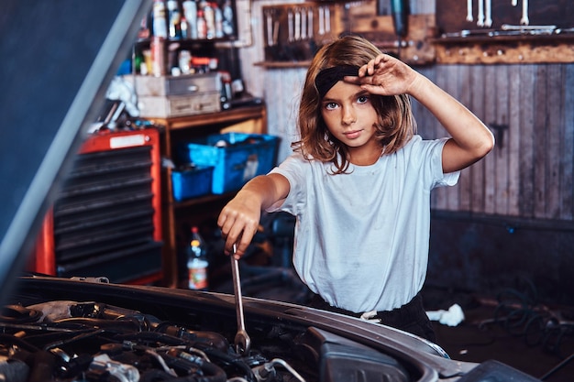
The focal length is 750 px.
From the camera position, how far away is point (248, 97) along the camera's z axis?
5.34 metres

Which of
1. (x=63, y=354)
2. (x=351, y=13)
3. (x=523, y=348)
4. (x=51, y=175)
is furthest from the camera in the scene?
(x=351, y=13)

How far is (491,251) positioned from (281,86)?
1.82 m

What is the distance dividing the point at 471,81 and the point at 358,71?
107 inches

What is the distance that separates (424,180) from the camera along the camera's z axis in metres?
2.04

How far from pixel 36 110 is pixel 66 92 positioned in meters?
0.03

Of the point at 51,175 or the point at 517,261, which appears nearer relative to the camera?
the point at 51,175

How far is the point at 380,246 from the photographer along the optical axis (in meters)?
2.00

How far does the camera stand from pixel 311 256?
206 cm

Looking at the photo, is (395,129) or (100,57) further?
(395,129)

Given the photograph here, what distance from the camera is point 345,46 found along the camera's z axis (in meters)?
2.01

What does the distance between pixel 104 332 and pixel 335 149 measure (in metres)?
0.90

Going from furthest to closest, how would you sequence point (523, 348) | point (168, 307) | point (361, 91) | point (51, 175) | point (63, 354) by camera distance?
point (523, 348) → point (361, 91) → point (168, 307) → point (63, 354) → point (51, 175)

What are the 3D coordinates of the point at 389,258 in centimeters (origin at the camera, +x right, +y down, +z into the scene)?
(27, 18, 200)

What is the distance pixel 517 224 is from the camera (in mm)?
4352

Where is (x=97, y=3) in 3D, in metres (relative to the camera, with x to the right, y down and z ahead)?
(-0.18, -0.18, 0.71)

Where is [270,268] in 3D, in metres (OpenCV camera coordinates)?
(-0.11, 0.49, 4.73)

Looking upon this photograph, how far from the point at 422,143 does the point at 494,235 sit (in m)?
2.56

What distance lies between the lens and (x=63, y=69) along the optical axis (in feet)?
2.26

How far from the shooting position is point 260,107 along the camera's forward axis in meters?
5.29

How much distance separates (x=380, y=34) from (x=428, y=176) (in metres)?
2.88

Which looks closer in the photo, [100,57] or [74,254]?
[100,57]

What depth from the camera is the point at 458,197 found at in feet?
15.1
